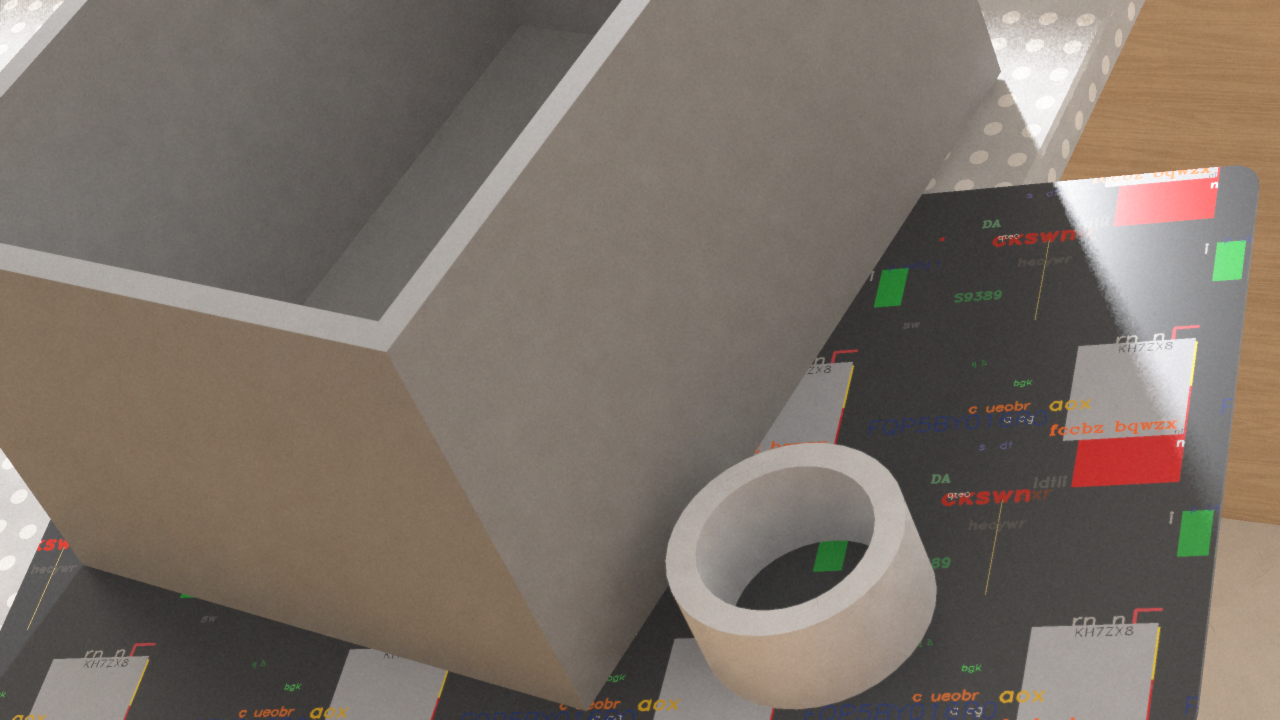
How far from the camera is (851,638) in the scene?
1170mm

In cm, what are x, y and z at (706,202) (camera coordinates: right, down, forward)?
(2.8, -6.6, 124.2)

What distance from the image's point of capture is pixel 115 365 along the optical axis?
3.993 ft

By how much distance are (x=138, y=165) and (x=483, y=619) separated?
301 millimetres

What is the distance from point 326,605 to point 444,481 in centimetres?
17.1

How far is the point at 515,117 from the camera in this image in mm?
1529

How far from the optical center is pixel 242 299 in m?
1.138

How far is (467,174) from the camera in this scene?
1.509m

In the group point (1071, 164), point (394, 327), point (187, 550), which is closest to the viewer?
point (394, 327)

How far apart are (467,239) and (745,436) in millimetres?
226

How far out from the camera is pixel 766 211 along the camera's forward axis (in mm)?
1281

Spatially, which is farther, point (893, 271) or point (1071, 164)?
point (1071, 164)

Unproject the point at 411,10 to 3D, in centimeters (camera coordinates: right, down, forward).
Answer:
(-11.7, -17.9, 151.0)

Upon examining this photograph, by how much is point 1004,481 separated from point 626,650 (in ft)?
0.573

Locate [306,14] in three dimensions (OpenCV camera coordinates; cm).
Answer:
(-16.3, -16.9, 144.6)

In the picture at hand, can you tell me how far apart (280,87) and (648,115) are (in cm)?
30.3

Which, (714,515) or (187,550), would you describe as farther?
(187,550)

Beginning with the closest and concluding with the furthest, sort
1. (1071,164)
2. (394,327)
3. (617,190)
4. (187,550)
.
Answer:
(394,327), (617,190), (187,550), (1071,164)

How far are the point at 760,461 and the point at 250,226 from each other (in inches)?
13.18

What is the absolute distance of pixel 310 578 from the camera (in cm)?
127.7

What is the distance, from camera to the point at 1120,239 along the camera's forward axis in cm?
132.3

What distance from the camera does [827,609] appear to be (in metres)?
1.162
